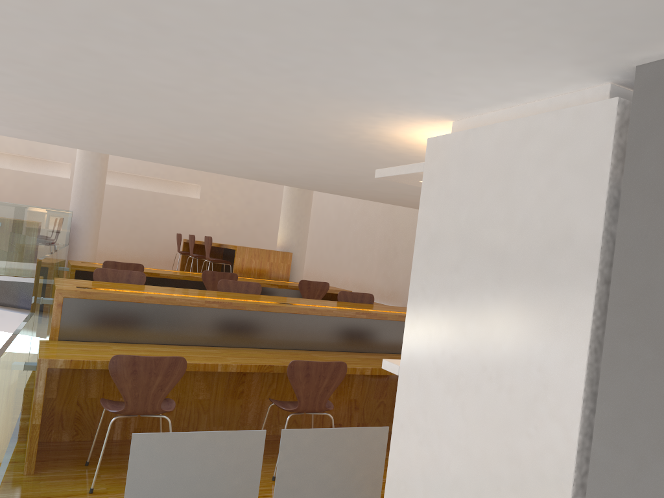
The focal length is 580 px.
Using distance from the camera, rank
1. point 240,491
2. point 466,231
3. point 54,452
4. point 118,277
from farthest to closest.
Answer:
1. point 118,277
2. point 54,452
3. point 240,491
4. point 466,231

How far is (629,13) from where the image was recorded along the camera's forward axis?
487 mm

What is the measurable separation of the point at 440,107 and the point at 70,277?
5580mm

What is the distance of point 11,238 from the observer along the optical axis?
6071 millimetres

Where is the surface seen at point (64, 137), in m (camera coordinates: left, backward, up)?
(0.74, -1.59, 0.31)

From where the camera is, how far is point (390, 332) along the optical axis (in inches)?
179

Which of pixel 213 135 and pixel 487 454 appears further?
pixel 213 135

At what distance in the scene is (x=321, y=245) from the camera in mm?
10920

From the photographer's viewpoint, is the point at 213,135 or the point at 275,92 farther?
the point at 213,135

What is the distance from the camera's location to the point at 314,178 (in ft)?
5.90

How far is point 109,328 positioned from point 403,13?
3488 mm

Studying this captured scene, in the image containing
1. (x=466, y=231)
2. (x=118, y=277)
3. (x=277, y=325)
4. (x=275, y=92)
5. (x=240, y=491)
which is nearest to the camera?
(x=466, y=231)

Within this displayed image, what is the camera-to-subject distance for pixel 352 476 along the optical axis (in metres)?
2.22

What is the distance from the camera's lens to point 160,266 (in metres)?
10.4

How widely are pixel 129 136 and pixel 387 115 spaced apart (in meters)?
0.79

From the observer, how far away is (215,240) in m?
10.8

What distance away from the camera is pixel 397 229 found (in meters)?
8.63

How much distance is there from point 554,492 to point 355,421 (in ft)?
12.8

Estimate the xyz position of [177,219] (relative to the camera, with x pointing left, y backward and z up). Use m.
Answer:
(2.81, -10.48, 0.54)

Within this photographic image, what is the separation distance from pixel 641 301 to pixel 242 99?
0.65 m

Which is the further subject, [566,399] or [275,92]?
[275,92]

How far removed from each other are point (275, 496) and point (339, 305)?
109 inches

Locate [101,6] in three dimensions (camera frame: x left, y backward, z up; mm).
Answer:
(245, -612, 258)
